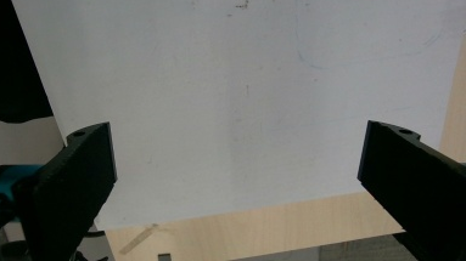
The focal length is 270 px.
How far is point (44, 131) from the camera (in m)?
0.971
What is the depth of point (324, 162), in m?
0.369
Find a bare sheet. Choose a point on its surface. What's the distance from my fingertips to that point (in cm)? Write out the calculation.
Where the fingertips would meet: pixel (228, 130), depth: about 11.2 cm
Bare sheet: pixel (236, 91), depth: about 32.3 cm
Forward = object depth - fingertip depth = 32.3 - 11.2 = 21.1 cm
Right of the fingertips: about 2.6 cm
Down from the fingertips: about -3.5 cm
Distance = sqrt(forward^2 + right^2 + down^2) = sqrt(21.1^2 + 2.6^2 + (-3.5)^2) = 21.5 cm
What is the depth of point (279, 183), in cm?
37.6
